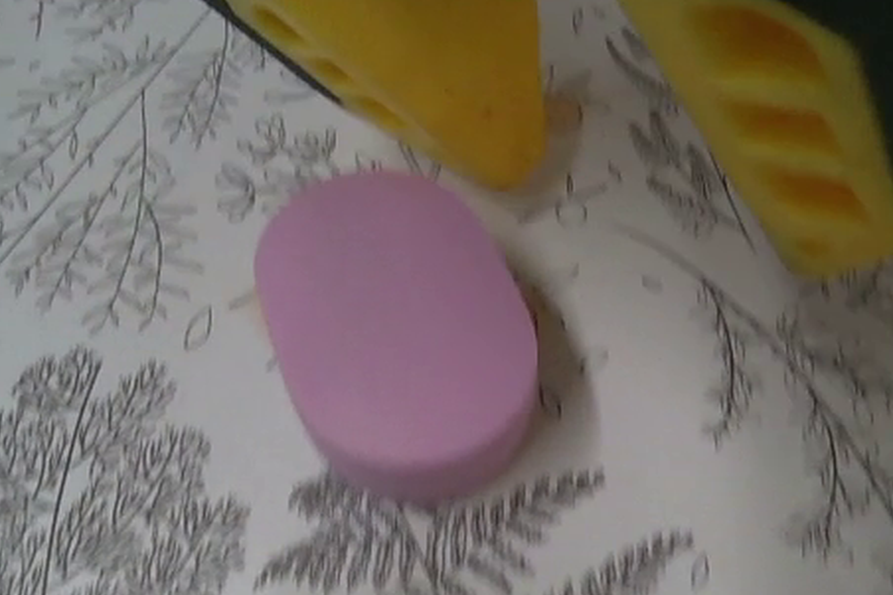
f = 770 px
To fit around the pink lozenge, the fingers should spread 0.040 meters.
The longest side of the pink lozenge is approximately 0.060 meters.
